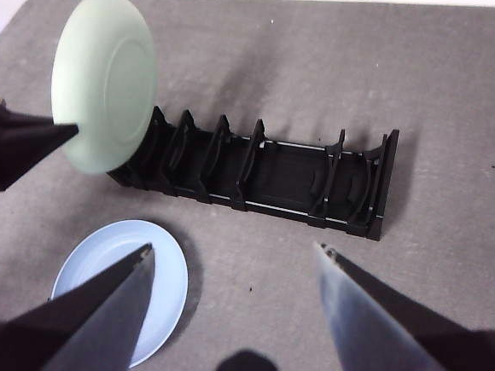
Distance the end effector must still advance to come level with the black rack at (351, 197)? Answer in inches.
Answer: Approximately 13.8 in.
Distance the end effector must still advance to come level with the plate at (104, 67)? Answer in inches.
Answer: Approximately 11.7 in.
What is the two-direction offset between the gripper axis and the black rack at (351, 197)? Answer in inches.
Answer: Right: 5.7 in; down: 5.3 in.
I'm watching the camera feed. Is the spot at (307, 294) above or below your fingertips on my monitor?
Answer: Below.
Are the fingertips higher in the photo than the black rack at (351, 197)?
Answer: No.
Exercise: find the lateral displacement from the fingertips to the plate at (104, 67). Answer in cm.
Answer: Left: 14.0 cm.
